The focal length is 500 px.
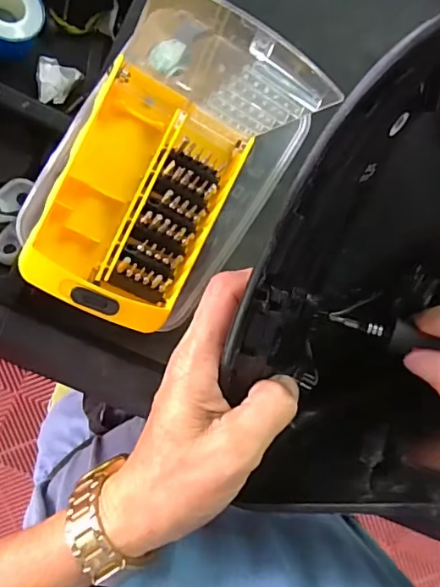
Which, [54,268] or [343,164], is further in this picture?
[54,268]

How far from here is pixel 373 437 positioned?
0.259 m

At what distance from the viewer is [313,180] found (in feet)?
0.617

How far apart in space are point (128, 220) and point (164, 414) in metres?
0.112

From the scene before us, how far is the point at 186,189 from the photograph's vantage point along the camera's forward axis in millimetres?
283

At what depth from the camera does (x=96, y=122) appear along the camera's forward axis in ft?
0.916

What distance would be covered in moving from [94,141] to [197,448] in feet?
0.578

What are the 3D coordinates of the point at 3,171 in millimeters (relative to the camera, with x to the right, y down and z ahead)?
(-154, -87, 348)

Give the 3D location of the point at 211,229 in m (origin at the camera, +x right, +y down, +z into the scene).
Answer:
(-0.005, -0.038, 0.296)

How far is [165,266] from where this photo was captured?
0.288 meters

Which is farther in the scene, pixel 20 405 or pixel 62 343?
pixel 20 405

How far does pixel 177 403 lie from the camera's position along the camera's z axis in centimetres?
23.1

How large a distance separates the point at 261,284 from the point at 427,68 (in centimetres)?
9.7

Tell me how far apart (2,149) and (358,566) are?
0.355 metres

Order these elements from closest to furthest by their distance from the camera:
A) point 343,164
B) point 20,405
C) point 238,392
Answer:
point 343,164
point 238,392
point 20,405

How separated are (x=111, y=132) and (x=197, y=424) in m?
0.169

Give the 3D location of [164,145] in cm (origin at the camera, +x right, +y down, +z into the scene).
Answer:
(-3.2, -8.4, 28.1)

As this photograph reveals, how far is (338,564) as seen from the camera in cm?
29.6

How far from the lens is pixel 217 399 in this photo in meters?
0.231

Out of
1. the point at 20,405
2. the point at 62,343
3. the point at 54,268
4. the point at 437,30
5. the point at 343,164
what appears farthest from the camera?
the point at 20,405

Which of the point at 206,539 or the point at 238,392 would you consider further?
the point at 206,539

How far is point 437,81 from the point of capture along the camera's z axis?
174mm
